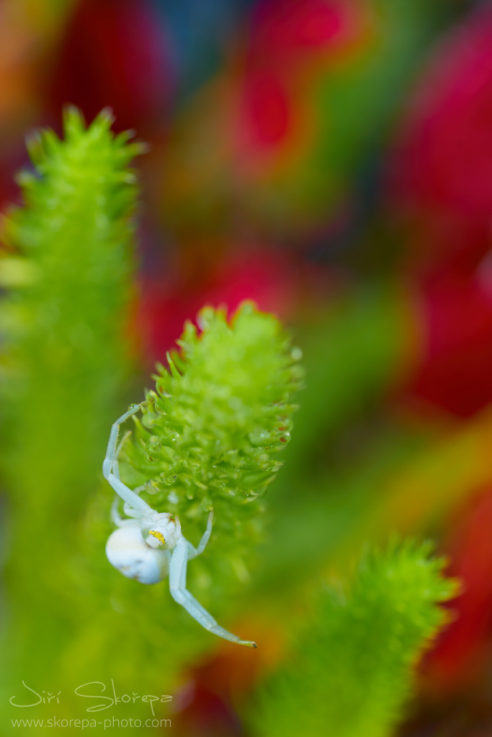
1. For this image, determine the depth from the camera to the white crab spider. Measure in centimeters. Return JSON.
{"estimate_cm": 8.0}
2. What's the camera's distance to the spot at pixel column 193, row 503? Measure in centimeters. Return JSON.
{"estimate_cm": 8.0}
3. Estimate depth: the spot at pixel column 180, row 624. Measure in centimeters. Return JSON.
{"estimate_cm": 9.2}
